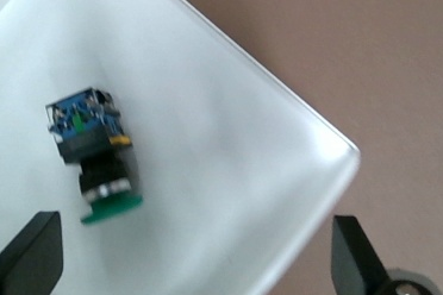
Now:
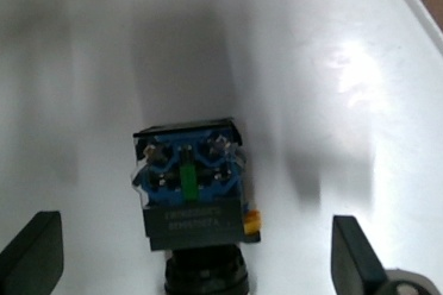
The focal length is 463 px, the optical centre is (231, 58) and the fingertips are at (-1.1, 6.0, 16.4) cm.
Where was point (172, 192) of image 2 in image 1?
[70, 130]
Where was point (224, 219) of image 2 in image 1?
[98, 137]
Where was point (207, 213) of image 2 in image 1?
[88, 137]
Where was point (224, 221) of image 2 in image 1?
[98, 139]
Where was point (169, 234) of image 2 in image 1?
[72, 153]
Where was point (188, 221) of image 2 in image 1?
[80, 143]
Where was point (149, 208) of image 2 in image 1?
[60, 142]
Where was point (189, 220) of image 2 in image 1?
[81, 143]
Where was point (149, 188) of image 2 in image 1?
[58, 132]
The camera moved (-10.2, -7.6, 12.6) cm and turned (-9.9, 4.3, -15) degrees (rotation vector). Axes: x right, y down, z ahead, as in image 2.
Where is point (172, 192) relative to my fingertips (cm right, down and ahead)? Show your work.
Match in image 1: (70, 130)
Lens distortion: small
Corrected for the turn = (70, 130) rotated by (9.9, -4.3, 15) degrees = (28, 1)
Shift in y = 1 − 192 = -191 px
Pixels from centre = 1 − 58 = -57 px
Depth = (focal length × move down − pixels from centre × move ahead) / shift = (463 × (-7.6) − (-57) × 12.6) / (-191) = (-3518.8 − (-718.2)) / (-191) = -2800.6 / (-191) = 14.7 cm
Right of the camera = (x − centre x) × depth / focal length = (172 − 231) × 14.7 / 463 = -1.9 cm
Down from the camera = (y − centre y) × depth / focal length = (192 − 58) × 14.7 / 463 = 4.3 cm
From the fingertips = (right, down, depth) − fingertips = (-1.9, 4.3, 14.7) − (-1.1, 6.0, 16.4) = (-0.8, -1.7, -1.7) cm
Between the fingers? no
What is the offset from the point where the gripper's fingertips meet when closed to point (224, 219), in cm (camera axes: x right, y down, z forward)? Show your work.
Match in image 1: (98, 137)
Lens distortion: small
Corrected for the turn = (98, 137) rotated by (9.9, -4.3, 15) degrees = (55, 16)
Shift in y = 16 − 219 = -203 px
Pixels from centre = 16 − 58 = -42 px
Depth = (focal length × move down − pixels from centre × move ahead) / shift = (463 × (-7.6) − (-42) × 12.6) / (-203) = (-3518.8 − (-529.2)) / (-203) = -2989.6 / (-203) = 14.7 cm
Right of the camera = (x − centre x) × depth / focal length = (224 − 231) × 14.7 / 463 = -0.2 cm
Down from the camera = (y − centre y) × depth / focal length = (219 − 58) × 14.7 / 463 = 5.1 cm
From the fingertips = (right, down, depth) − fingertips = (-0.2, 5.1, 14.7) − (-1.1, 6.0, 16.4) = (0.9, -0.9, -1.7) cm
Between the fingers? maybe
